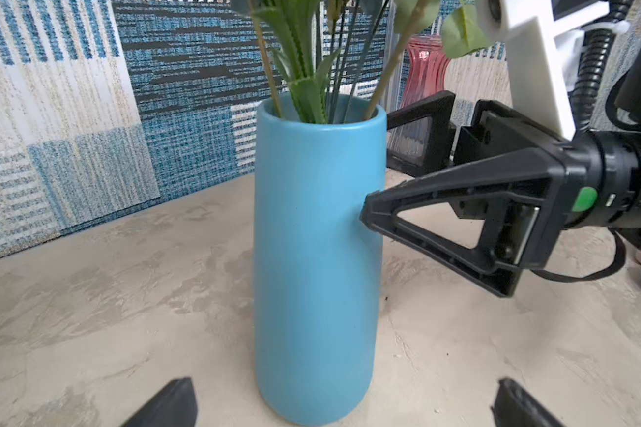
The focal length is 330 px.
**Question:** how far left or right do the fingers have to go to be in line with the blue vase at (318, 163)
**Answer:** left by 0.9 cm

**Question:** remaining gripper advance to the blue vase?
**Answer:** 9.5 cm

